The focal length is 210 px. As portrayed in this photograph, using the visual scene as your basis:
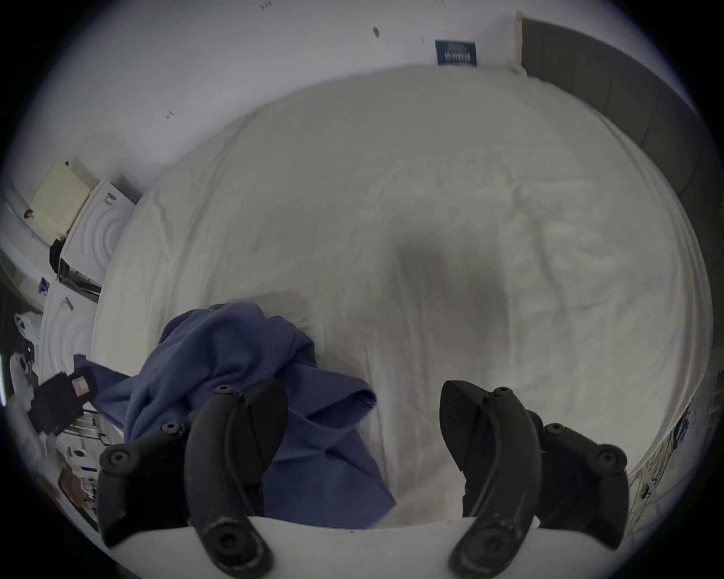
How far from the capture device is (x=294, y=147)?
31.6cm

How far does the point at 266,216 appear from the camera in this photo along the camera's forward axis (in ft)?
0.835

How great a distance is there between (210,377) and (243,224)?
21.1 centimetres

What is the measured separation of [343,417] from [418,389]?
6.2cm

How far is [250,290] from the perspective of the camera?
0.710ft

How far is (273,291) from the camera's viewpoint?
8.24 inches

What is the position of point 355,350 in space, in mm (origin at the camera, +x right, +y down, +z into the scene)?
(-5, 50, 171)

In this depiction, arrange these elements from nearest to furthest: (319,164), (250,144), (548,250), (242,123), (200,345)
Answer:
(200,345) → (548,250) → (319,164) → (250,144) → (242,123)

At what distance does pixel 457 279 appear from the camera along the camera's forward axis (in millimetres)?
172

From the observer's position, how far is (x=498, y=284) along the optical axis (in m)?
0.161

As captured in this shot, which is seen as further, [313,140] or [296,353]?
[313,140]

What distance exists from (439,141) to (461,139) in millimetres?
35

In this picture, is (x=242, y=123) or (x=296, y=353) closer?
(x=296, y=353)

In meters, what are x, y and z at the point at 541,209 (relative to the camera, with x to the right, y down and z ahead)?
(0.197, -0.089, 0.170)

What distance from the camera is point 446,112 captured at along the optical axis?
0.888 feet

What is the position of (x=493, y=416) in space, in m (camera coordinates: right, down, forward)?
(0.049, 0.047, 0.061)

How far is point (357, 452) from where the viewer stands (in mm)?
133

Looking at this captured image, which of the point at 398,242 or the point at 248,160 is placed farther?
the point at 248,160

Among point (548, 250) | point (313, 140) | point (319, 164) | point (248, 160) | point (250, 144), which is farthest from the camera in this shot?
point (250, 144)

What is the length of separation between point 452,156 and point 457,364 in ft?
0.797

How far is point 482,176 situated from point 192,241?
43.9 cm

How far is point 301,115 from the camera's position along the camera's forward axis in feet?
1.298

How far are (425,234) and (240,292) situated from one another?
0.208m
